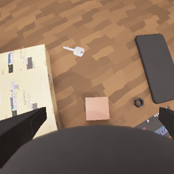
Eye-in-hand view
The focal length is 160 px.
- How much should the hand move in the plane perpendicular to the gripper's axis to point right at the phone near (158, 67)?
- Right by 114 mm, up by 28 mm.
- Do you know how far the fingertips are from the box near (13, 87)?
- Approximately 163 mm.
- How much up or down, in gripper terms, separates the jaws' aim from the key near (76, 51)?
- Up by 61 mm.
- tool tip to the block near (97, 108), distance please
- Approximately 103 mm.
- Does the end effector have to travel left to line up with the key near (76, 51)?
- Yes.
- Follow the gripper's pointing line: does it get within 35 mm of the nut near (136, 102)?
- No.
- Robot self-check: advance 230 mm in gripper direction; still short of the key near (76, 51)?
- No.
